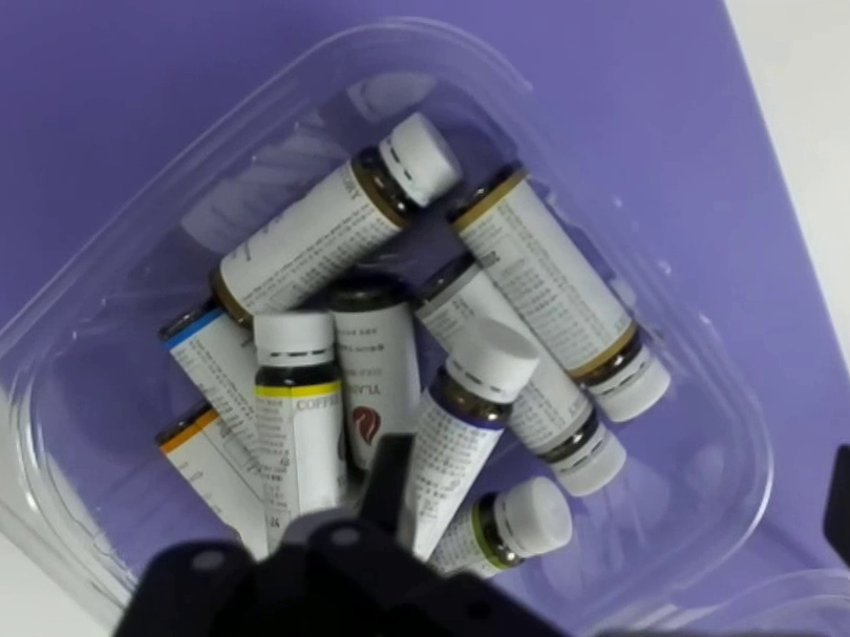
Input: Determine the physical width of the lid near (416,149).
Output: ~2.1 centimetres.
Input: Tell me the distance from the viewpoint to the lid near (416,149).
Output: ~20.0 centimetres.
